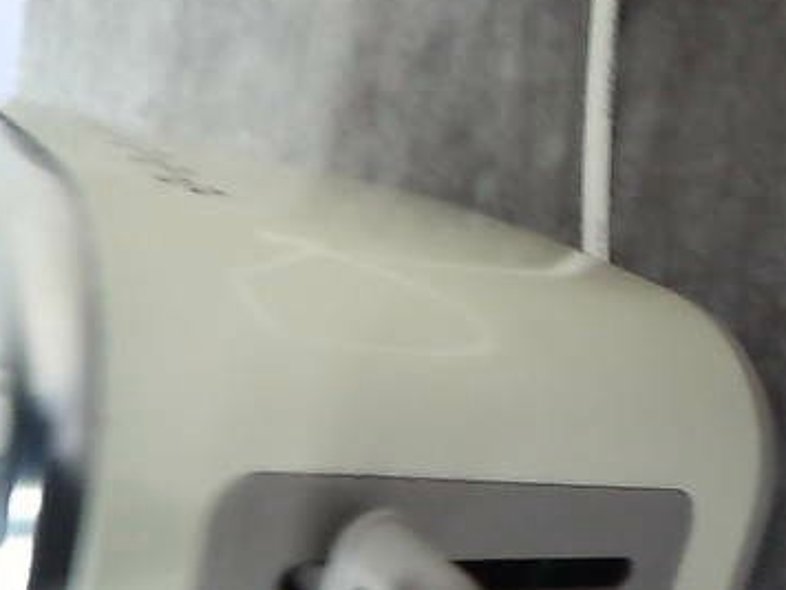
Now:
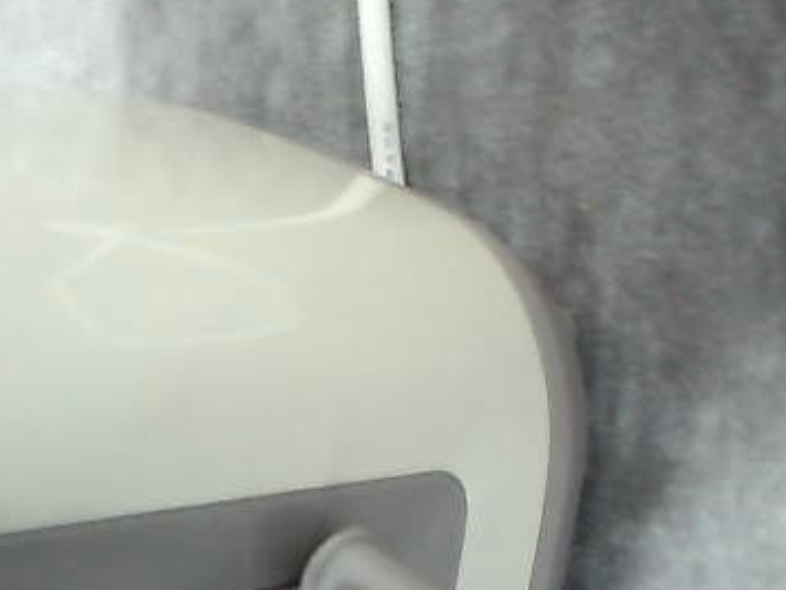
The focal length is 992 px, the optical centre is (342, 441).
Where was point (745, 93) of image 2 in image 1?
out of view
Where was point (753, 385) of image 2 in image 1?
out of view
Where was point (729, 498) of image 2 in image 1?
out of view
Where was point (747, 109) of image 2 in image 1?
out of view
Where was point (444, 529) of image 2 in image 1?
[662, 541]
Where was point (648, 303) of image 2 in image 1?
out of view
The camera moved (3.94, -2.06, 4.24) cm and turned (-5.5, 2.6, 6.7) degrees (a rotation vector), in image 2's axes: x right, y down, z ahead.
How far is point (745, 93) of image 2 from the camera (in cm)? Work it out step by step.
Same point in image 1: out of view, so can't triangulate
Estimated depth: about 15.2 cm
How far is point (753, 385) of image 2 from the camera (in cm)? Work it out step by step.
Same point in image 1: out of view, so can't triangulate
Estimated depth: about 15.7 cm
